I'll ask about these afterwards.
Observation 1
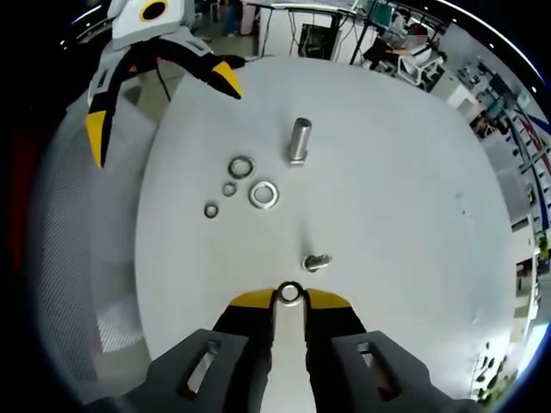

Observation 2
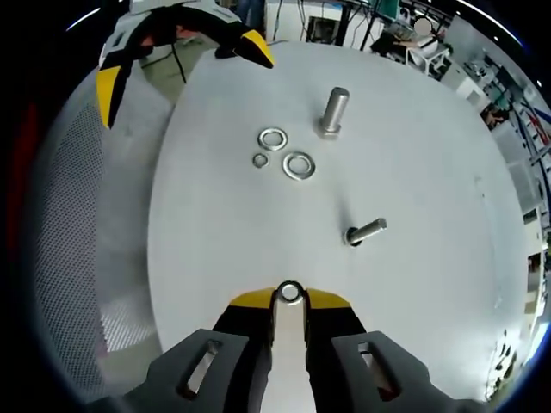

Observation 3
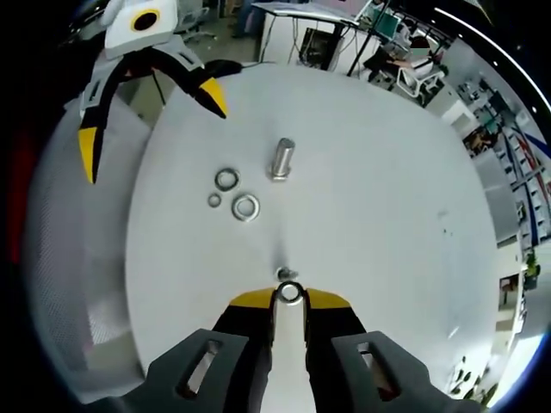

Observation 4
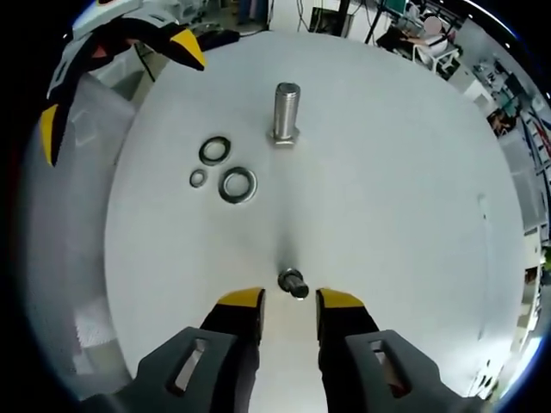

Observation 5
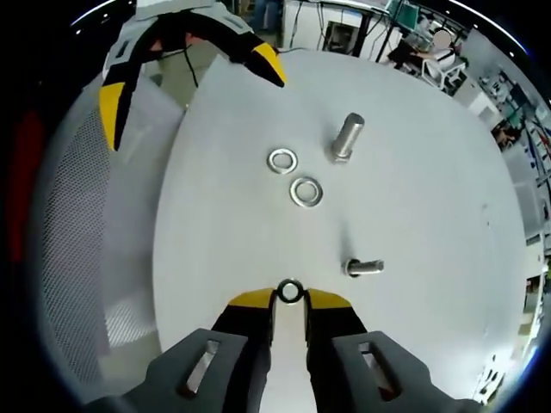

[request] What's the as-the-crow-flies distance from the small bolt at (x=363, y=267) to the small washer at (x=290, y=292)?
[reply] Best guess: 63 mm.
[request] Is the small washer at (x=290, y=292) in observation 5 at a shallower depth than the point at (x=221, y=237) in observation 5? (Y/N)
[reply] Y
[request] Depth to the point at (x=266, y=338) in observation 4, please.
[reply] About 127 mm.
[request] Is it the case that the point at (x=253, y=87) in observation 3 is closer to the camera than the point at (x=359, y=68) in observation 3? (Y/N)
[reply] Y
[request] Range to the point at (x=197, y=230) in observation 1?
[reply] About 194 mm.
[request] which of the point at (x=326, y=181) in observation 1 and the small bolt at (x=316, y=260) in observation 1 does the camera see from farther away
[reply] I'd go with the point at (x=326, y=181) in observation 1.
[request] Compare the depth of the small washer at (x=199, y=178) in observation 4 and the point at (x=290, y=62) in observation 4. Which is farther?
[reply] Farther: the point at (x=290, y=62) in observation 4
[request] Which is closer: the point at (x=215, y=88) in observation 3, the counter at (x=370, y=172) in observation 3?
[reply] Looks like the point at (x=215, y=88) in observation 3.
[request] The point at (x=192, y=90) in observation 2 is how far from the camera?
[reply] It's 241 mm away.
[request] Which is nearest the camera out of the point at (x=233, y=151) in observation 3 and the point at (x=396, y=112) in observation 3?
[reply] The point at (x=233, y=151) in observation 3.
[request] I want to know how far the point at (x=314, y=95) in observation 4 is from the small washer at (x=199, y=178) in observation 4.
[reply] I get 175 mm.
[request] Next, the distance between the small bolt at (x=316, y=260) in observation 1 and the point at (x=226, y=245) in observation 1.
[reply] The distance is about 99 mm.
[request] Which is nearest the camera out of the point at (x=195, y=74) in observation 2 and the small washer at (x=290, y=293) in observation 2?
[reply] The small washer at (x=290, y=293) in observation 2 is nearer.
